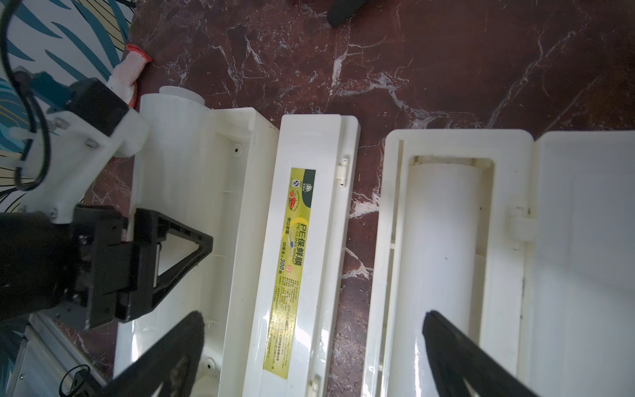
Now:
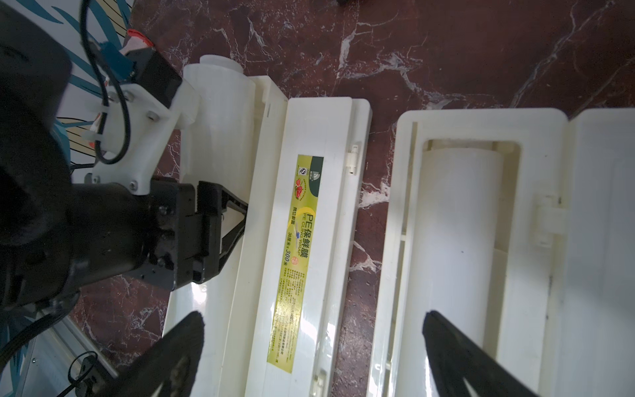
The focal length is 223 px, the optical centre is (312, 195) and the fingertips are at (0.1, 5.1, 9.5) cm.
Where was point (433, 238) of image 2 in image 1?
[420, 245]
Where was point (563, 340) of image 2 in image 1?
[535, 337]
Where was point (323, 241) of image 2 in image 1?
[316, 250]
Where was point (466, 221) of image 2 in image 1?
[450, 229]
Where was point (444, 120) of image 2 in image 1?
[427, 139]
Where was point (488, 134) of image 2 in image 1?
[466, 152]
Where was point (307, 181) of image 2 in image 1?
[300, 193]
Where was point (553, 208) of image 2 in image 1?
[523, 219]
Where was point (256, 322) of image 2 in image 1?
[252, 331]
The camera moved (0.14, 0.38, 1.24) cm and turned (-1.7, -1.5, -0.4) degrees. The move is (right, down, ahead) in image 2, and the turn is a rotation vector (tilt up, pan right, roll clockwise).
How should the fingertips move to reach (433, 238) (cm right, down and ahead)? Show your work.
Match in image 1: (420, 245)
Lens distortion: small
Without the rotation = (420, 245) rotated by (1.7, 1.5, 0.4) degrees = (426, 239)
Parallax in x = 426 − 433 = -7 px, too small to triangulate
Estimated depth ≈ 15.2 cm
Right of the camera ≈ 8.2 cm
Down from the camera ≈ 2.7 cm
Offset = (right, down, depth) − fingertips = (8.2, 2.7, 15.2) − (0.1, 5.1, 9.5) = (8.1, -2.4, 5.7) cm
Between the fingers? no
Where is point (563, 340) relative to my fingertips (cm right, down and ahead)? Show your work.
Match in image 1: (535, 337)
Lens distortion: small
Without the rotation = (535, 337) rotated by (1.7, 1.5, 0.4) degrees = (542, 333)
Parallax in x = 542 − 563 = -21 px
Pixels from centre = 542 − 312 = 230 px
Depth = (focal length × move right − pixels from centre × move ahead) ÷ parallax = (223 × 0.14 − 230 × 1.24) ÷ (-21) = (31.22 − 285.2) ÷ (-21) = -253.98 ÷ (-21) = 12.1 cm
Right of the camera ≈ 13.6 cm
Down from the camera ≈ 7.3 cm
Offset = (right, down, depth) − fingertips = (13.6, 7.3, 12.1) − (0.1, 5.1, 9.5) = (13.5, 2.2, 2.6) cm
Between the fingers? no
